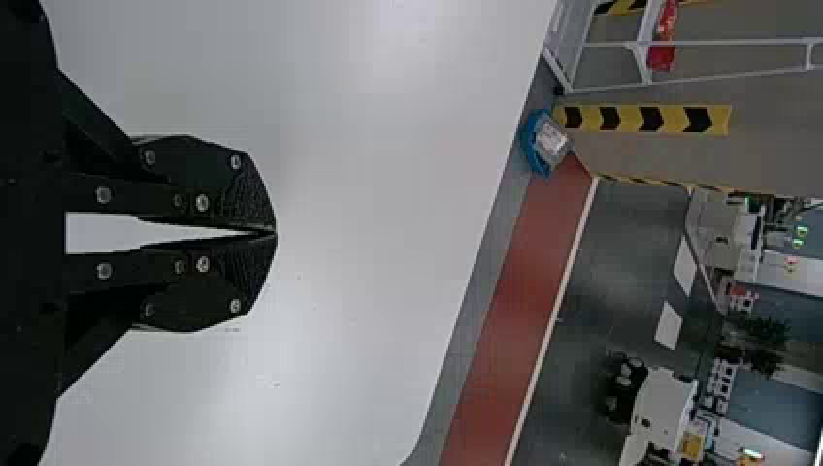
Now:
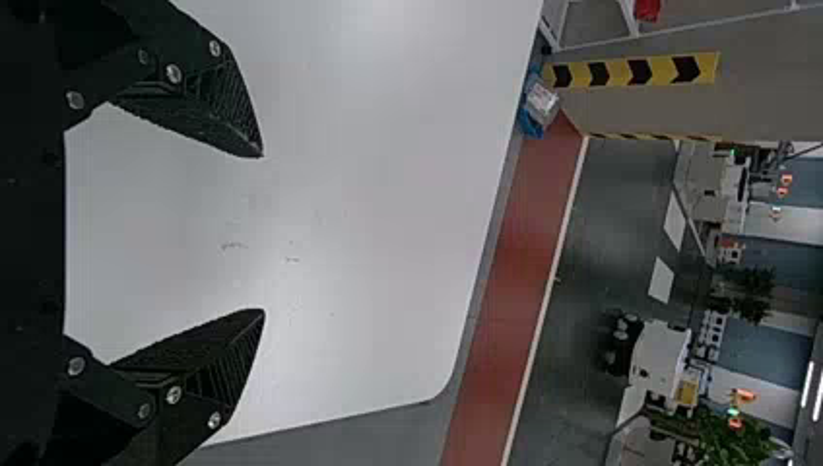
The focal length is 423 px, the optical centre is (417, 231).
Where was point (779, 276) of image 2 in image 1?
[793, 329]
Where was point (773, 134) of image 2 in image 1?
[786, 189]
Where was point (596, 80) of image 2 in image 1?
[607, 124]
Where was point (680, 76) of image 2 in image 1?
[691, 126]
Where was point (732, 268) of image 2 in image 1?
[744, 318]
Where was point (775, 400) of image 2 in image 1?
[787, 461]
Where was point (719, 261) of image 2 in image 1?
[730, 309]
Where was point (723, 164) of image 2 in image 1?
[736, 211]
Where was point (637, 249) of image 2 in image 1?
[645, 292]
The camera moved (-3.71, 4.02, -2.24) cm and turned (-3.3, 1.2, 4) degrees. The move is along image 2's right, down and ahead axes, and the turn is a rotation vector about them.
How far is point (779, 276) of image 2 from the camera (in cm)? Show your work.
Match in image 1: (793, 329)
Lens distortion: small
Corrected for the turn = (793, 329) rotated by (3.3, -1.2, -4) degrees = (779, 277)
Parallax in y = 277 - 276 = 1 px, too small to triangulate
Depth by eye: about 1100.8 cm
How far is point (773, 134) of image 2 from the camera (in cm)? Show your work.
Match in image 1: (786, 189)
Lens distortion: small
Corrected for the turn = (786, 189) rotated by (3.3, -1.2, -4) degrees = (769, 140)
Parallax in y = 140 - 134 = 6 px, too small to triangulate
Depth by eye: about 216.3 cm
